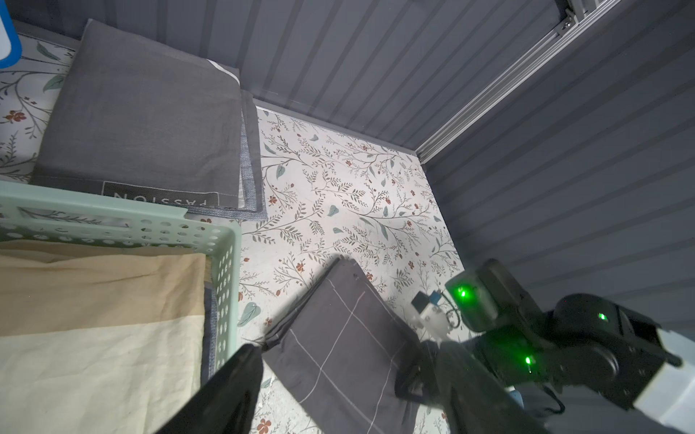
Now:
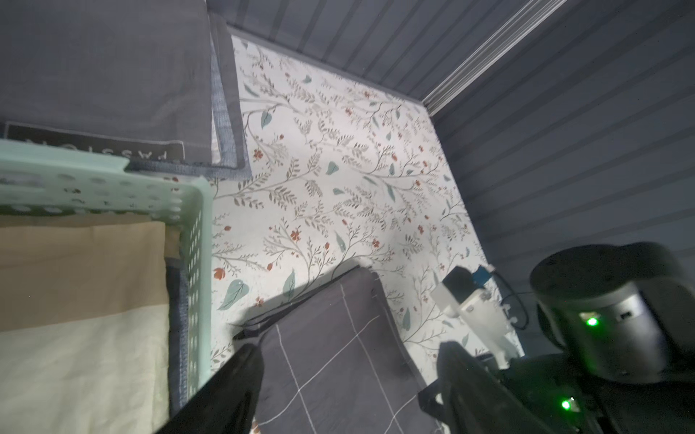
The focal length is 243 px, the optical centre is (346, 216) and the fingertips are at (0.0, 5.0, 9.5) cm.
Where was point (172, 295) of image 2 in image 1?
[206, 310]
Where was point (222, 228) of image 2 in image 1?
[242, 259]
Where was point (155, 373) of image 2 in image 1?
[194, 366]
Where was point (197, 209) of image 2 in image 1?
[228, 244]
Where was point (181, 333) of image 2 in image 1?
[211, 340]
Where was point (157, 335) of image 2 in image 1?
[197, 338]
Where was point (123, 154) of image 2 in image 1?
[176, 202]
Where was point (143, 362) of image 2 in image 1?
[186, 357]
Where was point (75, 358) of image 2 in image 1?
[141, 350]
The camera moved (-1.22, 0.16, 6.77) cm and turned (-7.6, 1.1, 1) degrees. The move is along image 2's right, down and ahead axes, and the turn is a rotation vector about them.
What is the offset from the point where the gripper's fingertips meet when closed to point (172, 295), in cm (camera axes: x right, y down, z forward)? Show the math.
In image 1: (206, 310)
Lens distortion: small
Without the rotation = (206, 310) rotated by (7.6, -1.1, -1) degrees = (207, 278)
Disparity in x = 207 - 172 = 35 px
Pixels from centre = 207 - 346 = -139 px
Depth = (focal length * move right - pixels from centre * move ahead) / disparity = (243 * (-1.22) - (-139) * 6.77) / 35 = (-296.46 - (-941.03)) / 35 = 644.57 / 35 = 18.4 cm
Right of the camera: about -13.2 cm
Down from the camera: about 5.6 cm
From the fingertips = (right, down, depth) - fingertips = (-13.2, 5.6, 18.4) - (0.0, 5.0, 9.5) = (-13.2, 0.6, 8.9) cm
Between the fingers? no
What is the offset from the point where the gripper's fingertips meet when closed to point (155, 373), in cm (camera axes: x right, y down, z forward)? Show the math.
In image 1: (194, 366)
Lens distortion: small
Without the rotation = (194, 366) rotated by (7.6, -1.1, -1) degrees = (200, 328)
Disparity in x = 200 - 155 = 45 px
Pixels from centre = 200 - 346 = -146 px
Depth = (focal length * move right - pixels from centre * move ahead) / disparity = (243 * (-1.22) - (-146) * 6.77) / 45 = (-296.46 - (-988.42)) / 45 = 691.96 / 45 = 15.4 cm
Right of the camera: about -12.1 cm
Down from the camera: about 9.4 cm
From the fingertips = (right, down, depth) - fingertips = (-12.1, 9.4, 15.4) - (0.0, 5.0, 9.5) = (-12.1, 4.4, 5.9) cm
Between the fingers? no
